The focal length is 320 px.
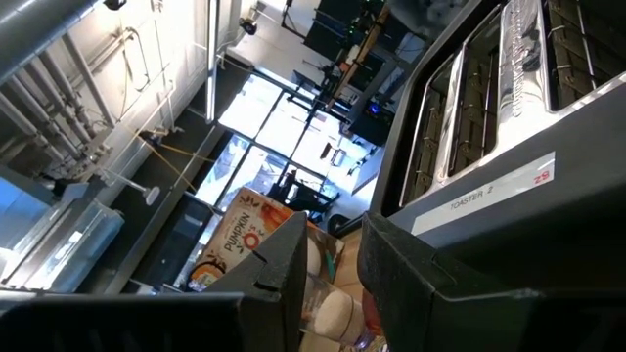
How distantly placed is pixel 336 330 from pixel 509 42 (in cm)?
39.7

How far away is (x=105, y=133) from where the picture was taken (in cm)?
299.1

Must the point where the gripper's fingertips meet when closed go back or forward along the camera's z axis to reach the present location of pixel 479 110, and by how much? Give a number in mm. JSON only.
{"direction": "forward", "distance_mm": 73}

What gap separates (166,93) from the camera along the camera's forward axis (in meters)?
3.56

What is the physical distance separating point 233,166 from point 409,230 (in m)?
3.92

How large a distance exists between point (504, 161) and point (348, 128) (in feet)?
10.45

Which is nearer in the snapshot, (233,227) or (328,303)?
(328,303)

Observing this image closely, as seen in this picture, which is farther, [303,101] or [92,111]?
[303,101]

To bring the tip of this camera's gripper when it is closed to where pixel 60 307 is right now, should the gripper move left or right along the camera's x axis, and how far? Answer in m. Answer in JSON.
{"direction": "left", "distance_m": 0.037}

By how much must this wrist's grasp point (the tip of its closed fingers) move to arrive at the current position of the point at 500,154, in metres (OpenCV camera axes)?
(0.057, -0.026, 0.001)

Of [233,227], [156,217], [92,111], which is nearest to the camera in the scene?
[233,227]

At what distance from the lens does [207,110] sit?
12.674 feet

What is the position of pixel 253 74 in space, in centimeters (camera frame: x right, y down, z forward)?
(-69.5, -129.4, 402.7)

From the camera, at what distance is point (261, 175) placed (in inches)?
155.63

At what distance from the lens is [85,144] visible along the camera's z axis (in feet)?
9.50

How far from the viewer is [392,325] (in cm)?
8.1

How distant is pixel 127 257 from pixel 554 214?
4.15 meters

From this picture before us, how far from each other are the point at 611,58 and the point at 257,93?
13.528 ft

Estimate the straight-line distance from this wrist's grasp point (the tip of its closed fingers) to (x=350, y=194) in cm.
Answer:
323.2

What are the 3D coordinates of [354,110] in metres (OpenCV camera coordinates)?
(0.458, -0.644, 3.125)

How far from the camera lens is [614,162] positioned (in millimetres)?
70

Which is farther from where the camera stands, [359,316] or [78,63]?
[78,63]

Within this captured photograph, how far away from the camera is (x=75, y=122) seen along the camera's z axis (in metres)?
2.64

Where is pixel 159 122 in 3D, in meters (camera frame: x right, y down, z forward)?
(-1.761, -0.634, 3.729)

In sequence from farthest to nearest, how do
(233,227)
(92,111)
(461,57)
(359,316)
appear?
(92,111), (233,227), (359,316), (461,57)

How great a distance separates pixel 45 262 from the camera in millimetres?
2902

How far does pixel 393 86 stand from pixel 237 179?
2.12m
